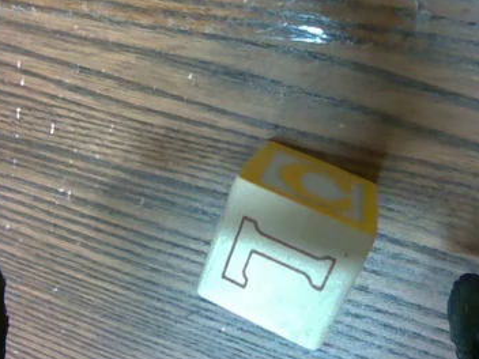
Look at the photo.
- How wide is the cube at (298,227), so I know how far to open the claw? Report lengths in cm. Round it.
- ~3 cm
